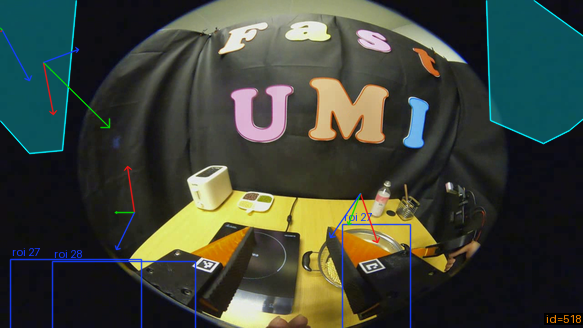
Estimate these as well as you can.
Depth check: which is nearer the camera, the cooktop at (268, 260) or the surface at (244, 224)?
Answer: cooktop at (268, 260)
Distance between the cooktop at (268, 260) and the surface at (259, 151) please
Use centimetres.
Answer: 51.7
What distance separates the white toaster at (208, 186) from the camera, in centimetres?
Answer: 52.0
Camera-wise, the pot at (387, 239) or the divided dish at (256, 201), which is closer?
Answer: pot
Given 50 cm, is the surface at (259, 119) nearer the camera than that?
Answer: No
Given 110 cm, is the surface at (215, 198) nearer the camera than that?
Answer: Yes
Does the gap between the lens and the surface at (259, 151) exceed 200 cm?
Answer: No
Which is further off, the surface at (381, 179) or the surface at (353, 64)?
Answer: surface at (381, 179)
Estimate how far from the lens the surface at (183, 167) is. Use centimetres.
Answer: 66.7
